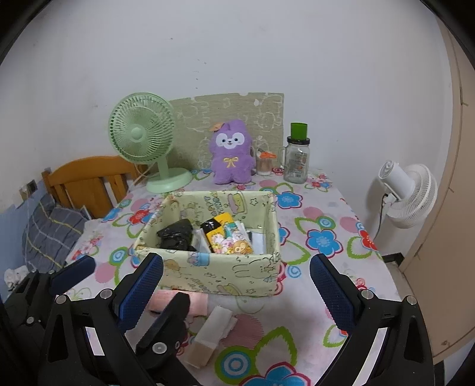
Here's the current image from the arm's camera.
Hey, how wide's the purple plush toy at x=233, y=162?
12.2 cm.
Which is the more distant of the green desk fan at x=141, y=121 and the purple plush toy at x=233, y=162?
The purple plush toy.
